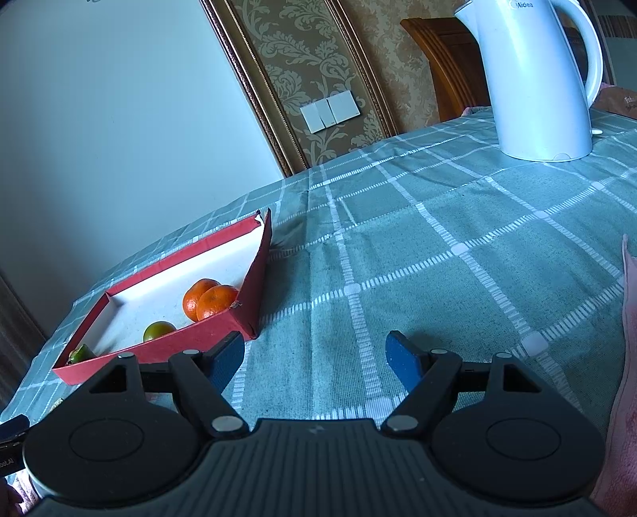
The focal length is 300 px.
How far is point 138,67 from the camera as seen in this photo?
0.657m

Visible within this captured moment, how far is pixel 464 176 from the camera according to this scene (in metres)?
0.311

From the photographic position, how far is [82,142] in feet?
2.275

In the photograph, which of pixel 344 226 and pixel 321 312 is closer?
pixel 321 312

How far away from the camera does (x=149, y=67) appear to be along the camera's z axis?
66.8cm

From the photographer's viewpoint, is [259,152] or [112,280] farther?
[259,152]

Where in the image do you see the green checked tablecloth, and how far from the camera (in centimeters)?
(437, 239), 23.4 centimeters

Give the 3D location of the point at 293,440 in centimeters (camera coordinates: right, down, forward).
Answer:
(-0.4, 3.4, 5.1)

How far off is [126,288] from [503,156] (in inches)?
23.13

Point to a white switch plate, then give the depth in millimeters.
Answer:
(326, 111), 812 millimeters

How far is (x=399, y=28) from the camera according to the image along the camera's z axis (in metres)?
0.795

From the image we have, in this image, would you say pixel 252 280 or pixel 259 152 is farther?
pixel 259 152

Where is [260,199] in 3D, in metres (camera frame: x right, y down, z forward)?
(-0.110, -0.133, 0.577)

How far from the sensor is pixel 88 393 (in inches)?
2.18

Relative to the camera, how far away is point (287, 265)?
0.991 feet

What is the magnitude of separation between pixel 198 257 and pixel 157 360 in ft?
0.623

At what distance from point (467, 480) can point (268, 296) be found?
0.786 feet

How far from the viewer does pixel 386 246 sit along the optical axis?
0.258 metres

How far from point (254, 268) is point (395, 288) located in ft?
0.400

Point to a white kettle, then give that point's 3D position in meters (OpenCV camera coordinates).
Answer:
[533,80], at (0.251, -0.214, 0.221)
